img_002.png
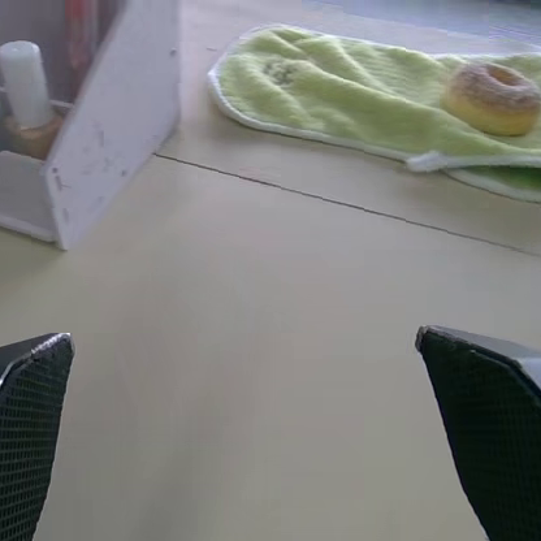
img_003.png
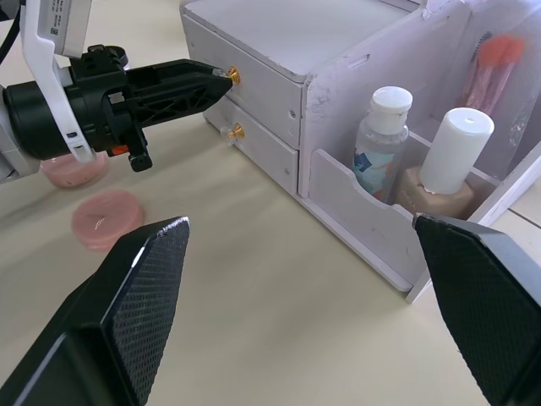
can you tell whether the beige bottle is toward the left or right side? Right.
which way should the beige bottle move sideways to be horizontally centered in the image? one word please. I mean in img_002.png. Right.
